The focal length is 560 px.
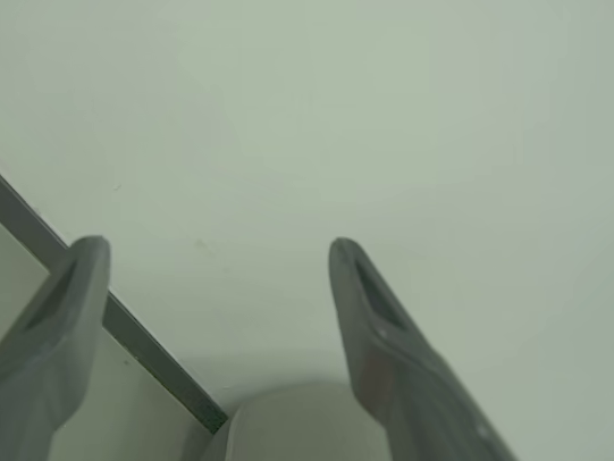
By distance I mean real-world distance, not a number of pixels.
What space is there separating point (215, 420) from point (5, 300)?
1.314 ft

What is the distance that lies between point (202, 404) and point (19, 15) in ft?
2.000

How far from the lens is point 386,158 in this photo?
0.614 meters

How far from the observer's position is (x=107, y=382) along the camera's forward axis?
2.346 ft

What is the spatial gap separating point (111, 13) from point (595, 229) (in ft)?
1.859

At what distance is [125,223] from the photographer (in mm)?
661

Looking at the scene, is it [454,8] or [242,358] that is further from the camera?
[242,358]

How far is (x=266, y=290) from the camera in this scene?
716mm

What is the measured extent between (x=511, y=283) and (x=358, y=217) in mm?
207

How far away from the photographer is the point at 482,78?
0.566 meters

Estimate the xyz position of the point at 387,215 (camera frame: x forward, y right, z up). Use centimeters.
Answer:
(65.3, 9.1, 1.7)

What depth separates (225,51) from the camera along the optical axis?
1.797 ft

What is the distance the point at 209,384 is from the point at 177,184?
1.143 ft

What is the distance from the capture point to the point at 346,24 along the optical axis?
537mm

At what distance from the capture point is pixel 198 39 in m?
0.540

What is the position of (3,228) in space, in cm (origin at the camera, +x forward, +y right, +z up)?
(65.2, -38.8, 0.2)

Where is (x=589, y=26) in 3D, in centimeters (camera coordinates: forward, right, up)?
(53.6, 25.2, 18.4)

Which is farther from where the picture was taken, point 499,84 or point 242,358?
point 242,358

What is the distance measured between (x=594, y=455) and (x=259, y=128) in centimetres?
70.5

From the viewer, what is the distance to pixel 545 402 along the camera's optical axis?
0.813 metres

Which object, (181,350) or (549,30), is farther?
(181,350)
